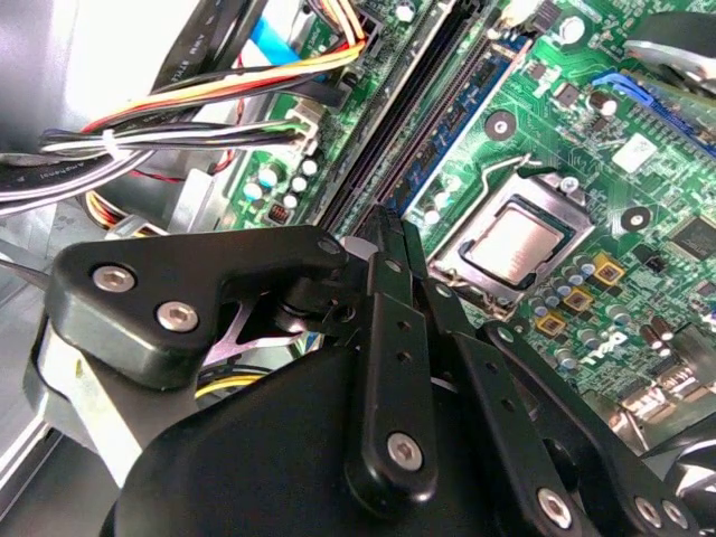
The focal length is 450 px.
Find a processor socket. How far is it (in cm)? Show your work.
Position in the image: (510, 241)
Opposite edges: (462, 289), (559, 192)
Size in the image = sqrt((559 - 462)^2 + (289 - 192)^2) = 137 px
Real size ≈ 6.2 cm
Distance from the camera = focal length * real size / size in the image = 450 * 6.2 / 137 = 20.4 cm
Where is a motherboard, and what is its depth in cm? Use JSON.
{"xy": [518, 128], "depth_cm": 17.4}
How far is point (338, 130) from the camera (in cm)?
17.8
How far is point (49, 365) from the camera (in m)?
0.079
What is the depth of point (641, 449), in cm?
23.0
